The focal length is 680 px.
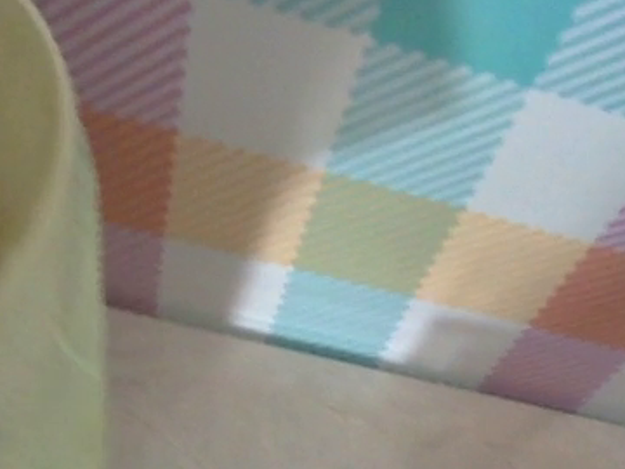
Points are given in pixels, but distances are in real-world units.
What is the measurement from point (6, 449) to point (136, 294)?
37.1 cm

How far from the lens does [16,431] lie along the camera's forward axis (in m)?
0.139

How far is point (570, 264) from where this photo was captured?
0.437 meters

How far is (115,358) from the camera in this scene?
0.475 metres

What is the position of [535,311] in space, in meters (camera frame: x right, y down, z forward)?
(0.157, 0.054, 0.471)

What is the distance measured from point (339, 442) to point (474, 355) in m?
0.126

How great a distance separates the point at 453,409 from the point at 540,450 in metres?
0.074

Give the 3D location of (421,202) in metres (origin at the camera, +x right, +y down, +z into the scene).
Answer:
(0.066, -0.019, 0.416)

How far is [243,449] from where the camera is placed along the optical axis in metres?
0.449

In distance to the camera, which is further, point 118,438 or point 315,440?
point 315,440

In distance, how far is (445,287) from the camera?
46.4cm

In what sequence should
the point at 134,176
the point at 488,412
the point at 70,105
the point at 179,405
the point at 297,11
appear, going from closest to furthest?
1. the point at 70,105
2. the point at 297,11
3. the point at 134,176
4. the point at 179,405
5. the point at 488,412

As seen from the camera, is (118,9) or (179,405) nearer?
(118,9)

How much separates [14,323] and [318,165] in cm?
27.7

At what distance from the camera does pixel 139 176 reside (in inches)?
16.70

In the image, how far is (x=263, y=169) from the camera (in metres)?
0.411

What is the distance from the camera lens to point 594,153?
0.378 m

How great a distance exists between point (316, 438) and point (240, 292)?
117 millimetres

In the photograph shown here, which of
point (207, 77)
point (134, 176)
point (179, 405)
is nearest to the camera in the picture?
point (207, 77)

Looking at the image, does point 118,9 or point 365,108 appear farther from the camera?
point 365,108

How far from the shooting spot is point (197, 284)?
0.487 m

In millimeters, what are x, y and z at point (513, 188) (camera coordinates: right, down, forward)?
(118, -26, 401)

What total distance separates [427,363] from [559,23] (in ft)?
0.922
